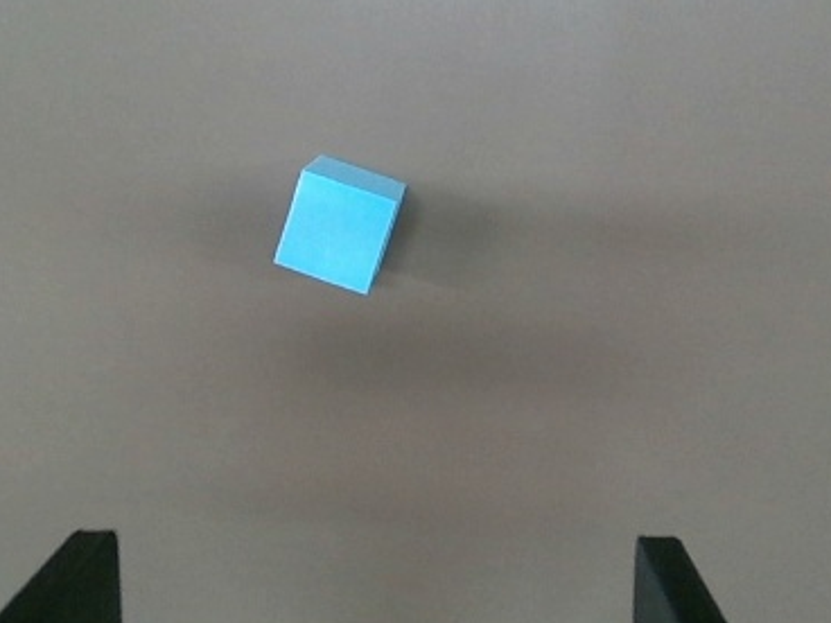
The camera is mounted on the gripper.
With the gripper as reference, the sky-blue block sits to the left.
From the viewpoint of this photo, the sky-blue block is 511mm away.
In the gripper's own frame, the sky-blue block's up/down displacement from the approach line is 41mm up.
